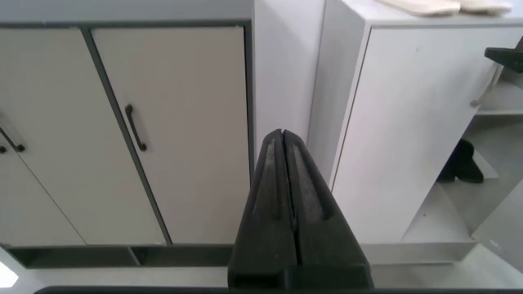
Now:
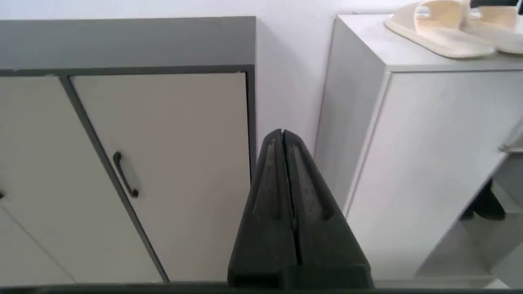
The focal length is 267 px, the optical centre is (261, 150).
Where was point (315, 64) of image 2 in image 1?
[309, 38]
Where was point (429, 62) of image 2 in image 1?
[404, 18]
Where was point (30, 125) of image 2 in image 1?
[53, 77]
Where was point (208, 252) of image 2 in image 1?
[209, 213]
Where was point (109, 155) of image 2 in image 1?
[121, 108]
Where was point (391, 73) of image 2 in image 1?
[371, 28]
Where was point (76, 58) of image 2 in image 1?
[96, 16]
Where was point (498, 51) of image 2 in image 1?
[461, 10]
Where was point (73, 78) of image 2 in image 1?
[93, 32]
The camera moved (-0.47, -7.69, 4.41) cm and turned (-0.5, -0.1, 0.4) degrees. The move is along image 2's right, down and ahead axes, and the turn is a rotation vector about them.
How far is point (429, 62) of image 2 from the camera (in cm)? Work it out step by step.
Same point in image 1: (404, 18)
Lens distortion: small
Corrected for the turn = (404, 18) rotated by (0.5, 0.1, -0.4) degrees = (404, 14)
Shift in y = 14 - 62 = -48 px
Pixels from centre = 14 - 150 = -136 px
Depth = (focal length · move down - pixels from centre · move ahead) / shift = (267 · (-7.69) - (-136) · 4.41) / (-48) = (-2053.23 - (-599.76)) / (-48) = -1453.47 / (-48) = 30.3 cm
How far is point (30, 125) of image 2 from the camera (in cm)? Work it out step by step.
Same point in image 1: (53, 77)
Lens distortion: small
Corrected for the turn = (53, 77) rotated by (0.5, 0.1, -0.4) degrees = (53, 76)
Shift in y = 76 - 125 = -49 px
Pixels from centre = 76 - 150 = -74 px
Depth = (focal length · move down - pixels from centre · move ahead) / shift = (267 · (-7.69) - (-74) · 4.41) / (-49) = (-2053.23 - (-326.34)) / (-49) = -1726.89 / (-49) = 35.2 cm
